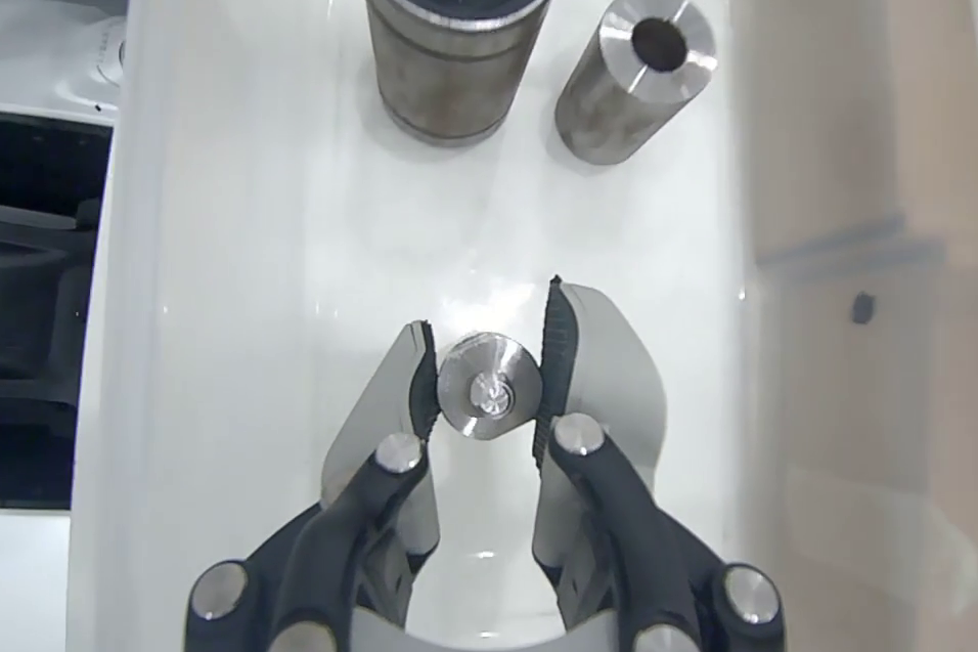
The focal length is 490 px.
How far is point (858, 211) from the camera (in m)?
0.15
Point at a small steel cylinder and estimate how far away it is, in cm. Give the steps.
Position in the image: (649, 60)
Endpoints: (562, 141), (695, 7)
Size in the image = √((695 - 562)² + (141 - 7)²) = 189 px
True size ≈ 6.2 cm
Distance from the camera = focal length × true size / size in the image = 490 × 6.2 / 189 = 16.1 cm
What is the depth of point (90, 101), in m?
0.38
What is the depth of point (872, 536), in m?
0.14
